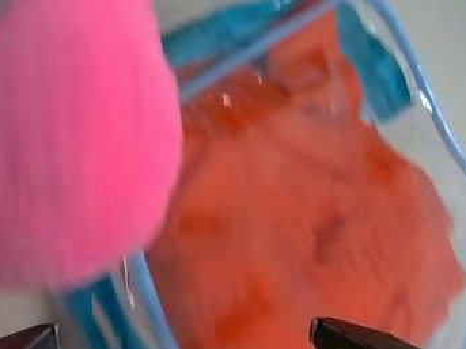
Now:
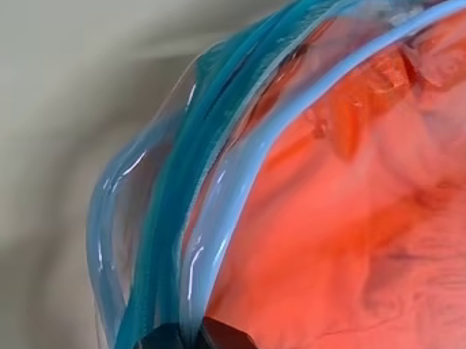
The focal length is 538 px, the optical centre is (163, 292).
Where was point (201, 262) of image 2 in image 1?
moved
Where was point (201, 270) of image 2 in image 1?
moved
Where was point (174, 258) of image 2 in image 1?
moved
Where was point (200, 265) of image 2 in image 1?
moved
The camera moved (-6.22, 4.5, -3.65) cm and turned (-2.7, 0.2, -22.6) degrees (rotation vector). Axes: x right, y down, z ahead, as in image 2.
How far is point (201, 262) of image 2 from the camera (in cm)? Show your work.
Match in image 1: it moved, so can't triangulate
Estimated depth ≈ 9.5 cm
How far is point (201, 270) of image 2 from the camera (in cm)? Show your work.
Match in image 1: it moved, so can't triangulate
Estimated depth ≈ 9.5 cm
